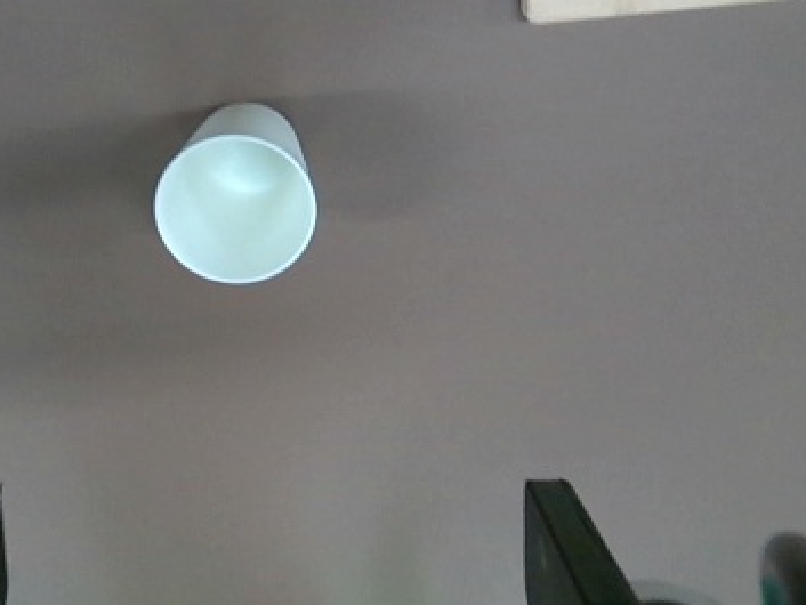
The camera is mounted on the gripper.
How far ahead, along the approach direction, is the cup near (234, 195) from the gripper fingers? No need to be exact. 33 cm
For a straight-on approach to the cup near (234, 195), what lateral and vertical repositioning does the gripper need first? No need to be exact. 3 cm left, 1 cm up
